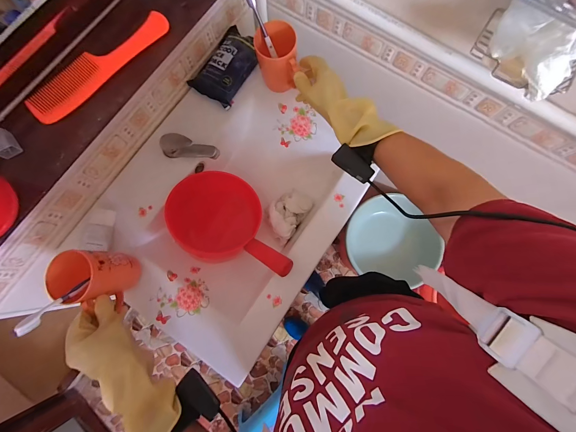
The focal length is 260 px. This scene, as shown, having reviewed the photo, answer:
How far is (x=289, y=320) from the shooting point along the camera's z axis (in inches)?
51.77

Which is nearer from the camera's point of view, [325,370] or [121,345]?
[325,370]

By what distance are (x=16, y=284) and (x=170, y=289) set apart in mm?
285

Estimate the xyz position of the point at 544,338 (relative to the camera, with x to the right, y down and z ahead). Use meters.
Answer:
(0.153, 0.073, 0.157)

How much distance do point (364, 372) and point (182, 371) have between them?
4.160ft

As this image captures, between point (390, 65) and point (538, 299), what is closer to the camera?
point (538, 299)

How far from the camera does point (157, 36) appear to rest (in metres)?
0.37

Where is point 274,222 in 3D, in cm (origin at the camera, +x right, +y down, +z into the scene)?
(-3.1, 1.6, 60.1)

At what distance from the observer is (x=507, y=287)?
0.19 m

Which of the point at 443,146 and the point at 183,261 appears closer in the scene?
the point at 183,261

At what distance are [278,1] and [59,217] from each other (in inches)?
25.92

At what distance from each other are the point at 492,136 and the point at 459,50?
0.25m

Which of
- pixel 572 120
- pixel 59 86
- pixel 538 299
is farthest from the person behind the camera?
pixel 572 120

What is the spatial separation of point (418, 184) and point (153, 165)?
1.843 feet

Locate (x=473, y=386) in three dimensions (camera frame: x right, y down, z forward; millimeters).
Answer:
(119, 109, 168)

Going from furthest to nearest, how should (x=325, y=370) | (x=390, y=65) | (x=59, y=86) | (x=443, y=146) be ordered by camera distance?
(x=443, y=146) > (x=390, y=65) > (x=59, y=86) > (x=325, y=370)

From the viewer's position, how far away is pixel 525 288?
0.18 m

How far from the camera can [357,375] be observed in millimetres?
265

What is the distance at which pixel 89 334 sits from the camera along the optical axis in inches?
14.38

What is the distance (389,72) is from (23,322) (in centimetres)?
81.4

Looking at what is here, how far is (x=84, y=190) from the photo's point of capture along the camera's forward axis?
20.61 inches

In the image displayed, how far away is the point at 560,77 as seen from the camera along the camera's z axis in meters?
0.35

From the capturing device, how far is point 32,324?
365 mm
